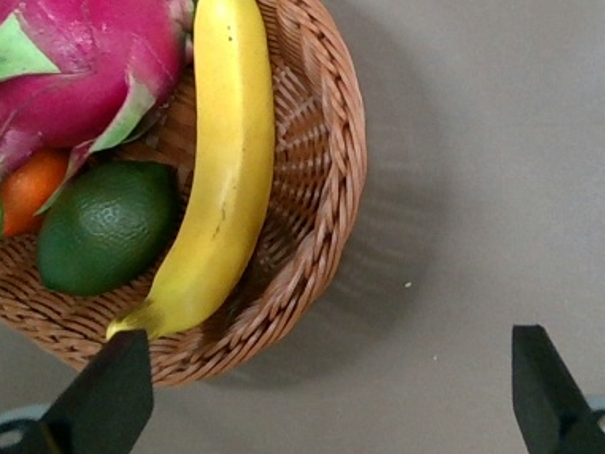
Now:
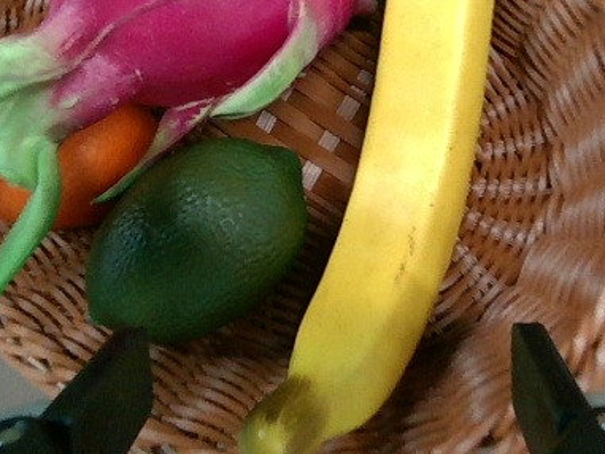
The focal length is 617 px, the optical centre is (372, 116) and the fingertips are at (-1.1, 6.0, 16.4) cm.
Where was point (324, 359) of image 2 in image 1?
[163, 288]
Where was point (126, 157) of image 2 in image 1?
[52, 182]
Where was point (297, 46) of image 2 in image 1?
[133, 102]
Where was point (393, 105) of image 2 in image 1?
[206, 127]
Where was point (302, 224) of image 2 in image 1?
[167, 209]
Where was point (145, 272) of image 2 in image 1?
[67, 254]
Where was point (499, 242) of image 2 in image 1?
[302, 201]
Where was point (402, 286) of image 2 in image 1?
[218, 240]
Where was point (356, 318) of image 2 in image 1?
[186, 263]
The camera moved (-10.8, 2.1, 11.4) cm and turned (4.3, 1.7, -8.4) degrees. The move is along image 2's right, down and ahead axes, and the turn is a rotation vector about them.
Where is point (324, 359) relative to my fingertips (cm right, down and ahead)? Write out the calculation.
Same point in image 1: (163, 288)
Lens distortion: small
With the camera's turn undone = (163, 288) rotated by (-4.3, -1.7, 8.4) degrees = (110, 306)
Disparity in x = 110 − 324 = -214 px
Pixels from centre = 110 − 372 = -262 px
Depth = (focal length × move right − pixels from centre × move ahead) / disparity = (617 × (-10.8) − (-262) × 11.4) / (-214) = (-6663.6 − (-2986.8)) / (-214) = -3676.8 / (-214) = 17.2 cm
Right of the camera = (x − centre x) × depth / focal length = (324 − 372) × 17.2 / 617 = -1.3 cm
Down from the camera = (y − centre y) × depth / focal length = (359 − 116) × 17.2 / 617 = 6.8 cm
From the fingertips = (right, down, depth) − fingertips = (-1.3, 6.8, 17.2) − (-1.1, 6.0, 16.4) = (-0.2, 0.8, 0.8) cm
Would closing now pinch that exact spot? maybe
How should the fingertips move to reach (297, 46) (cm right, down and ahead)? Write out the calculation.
Same point in image 1: (133, 102)
Lens distortion: small
With the camera's turn undone = (133, 102) rotated by (-4.3, -1.7, 8.4) degrees = (113, 112)
Disparity in x = 113 − 297 = -184 px
Pixels from centre = 113 − 372 = -259 px
Depth = (focal length × move right − pixels from centre × move ahead) / disparity = (617 × (-10.8) − (-259) × 11.4) / (-184) = (-6663.6 − (-2952.6)) / (-184) = -3711 / (-184) = 20.2 cm
Right of the camera = (x − centre x) × depth / focal length = (297 − 372) × 20.2 / 617 = -2.5 cm
Down from the camera = (y − centre y) × depth / focal length = (46 − 116) × 20.2 / 617 = -2.3 cm
From the fingertips = (right, down, depth) − fingertips = (-2.5, -2.3, 20.2) − (-1.1, 6.0, 16.4) = (-1.4, -8.3, 3.8) cm
Would closing now pinch that exact spot? no
